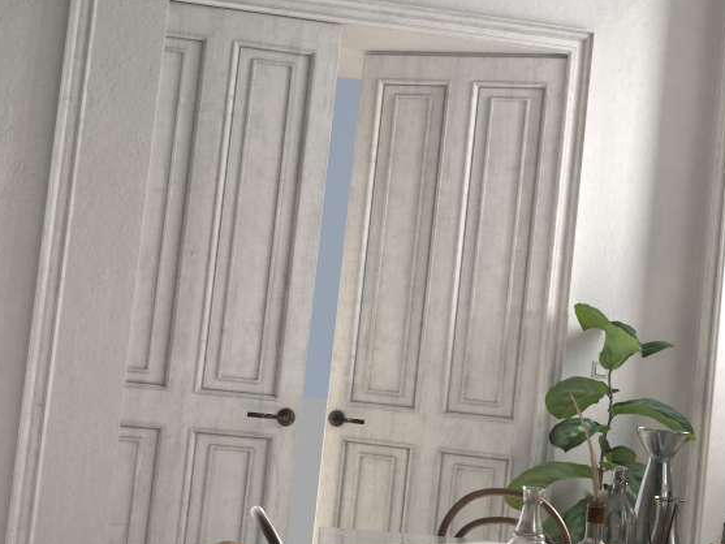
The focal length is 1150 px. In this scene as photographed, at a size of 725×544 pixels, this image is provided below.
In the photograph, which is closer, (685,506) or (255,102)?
(685,506)

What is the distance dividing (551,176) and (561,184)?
7cm

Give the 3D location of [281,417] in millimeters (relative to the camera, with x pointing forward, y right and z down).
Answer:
(5197, -358, 650)

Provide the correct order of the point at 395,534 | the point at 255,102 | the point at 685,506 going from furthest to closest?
1. the point at 255,102
2. the point at 685,506
3. the point at 395,534

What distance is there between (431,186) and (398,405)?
1.08m

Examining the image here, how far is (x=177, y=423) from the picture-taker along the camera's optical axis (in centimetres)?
526

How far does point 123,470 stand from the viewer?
5.25 meters

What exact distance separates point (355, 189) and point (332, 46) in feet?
2.39

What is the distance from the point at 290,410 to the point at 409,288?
2.81 feet

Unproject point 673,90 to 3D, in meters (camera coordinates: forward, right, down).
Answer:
(5.45, 1.49, -0.87)

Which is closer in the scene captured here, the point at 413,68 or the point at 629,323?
the point at 629,323

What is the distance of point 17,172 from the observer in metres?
5.30

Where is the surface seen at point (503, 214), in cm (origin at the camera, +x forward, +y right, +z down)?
(550, 67, -28)

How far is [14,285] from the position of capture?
526 centimetres

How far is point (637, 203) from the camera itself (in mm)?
5398

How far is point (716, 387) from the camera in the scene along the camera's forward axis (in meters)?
4.97

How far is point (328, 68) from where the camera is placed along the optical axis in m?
5.42

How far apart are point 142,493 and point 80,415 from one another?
1.45 feet

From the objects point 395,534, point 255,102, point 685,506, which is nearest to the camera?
point 395,534

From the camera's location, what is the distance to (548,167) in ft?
17.8

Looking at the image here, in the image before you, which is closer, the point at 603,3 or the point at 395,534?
the point at 395,534

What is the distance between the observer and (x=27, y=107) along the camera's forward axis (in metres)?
5.33

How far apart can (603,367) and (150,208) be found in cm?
216
